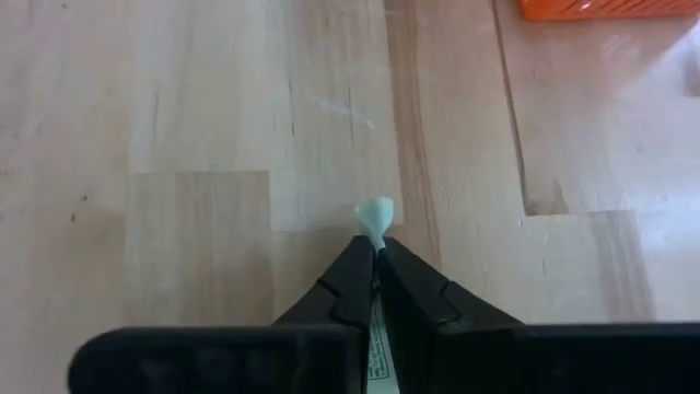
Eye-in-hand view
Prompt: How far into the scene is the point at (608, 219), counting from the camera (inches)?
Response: The camera is 4.9 in from the point at (608, 219).

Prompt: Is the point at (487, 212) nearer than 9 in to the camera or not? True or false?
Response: True

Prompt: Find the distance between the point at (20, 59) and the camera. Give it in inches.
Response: I'd say 4.4 in.

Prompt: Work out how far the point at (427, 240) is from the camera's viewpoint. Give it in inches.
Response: The point at (427, 240) sits about 4.5 in away.

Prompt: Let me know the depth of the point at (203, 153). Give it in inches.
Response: 4.4 in.

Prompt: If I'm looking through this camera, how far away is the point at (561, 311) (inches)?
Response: About 4.6 in from the camera.

